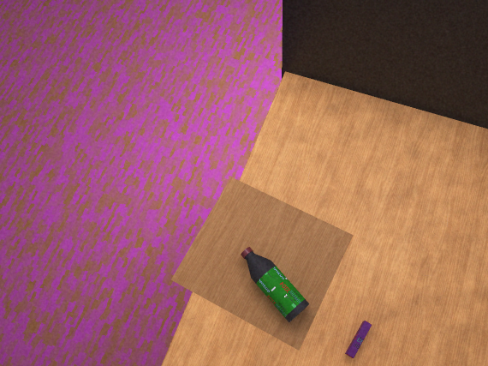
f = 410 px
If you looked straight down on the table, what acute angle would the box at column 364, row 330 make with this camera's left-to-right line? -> 56 degrees
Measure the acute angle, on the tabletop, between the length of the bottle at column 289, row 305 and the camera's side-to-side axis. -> 50 degrees
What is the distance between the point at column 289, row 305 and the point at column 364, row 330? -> 18.3 cm
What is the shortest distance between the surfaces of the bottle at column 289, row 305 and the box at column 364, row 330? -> 12.7 cm
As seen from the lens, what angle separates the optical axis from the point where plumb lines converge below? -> 23 degrees
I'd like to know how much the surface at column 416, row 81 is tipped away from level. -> 90 degrees
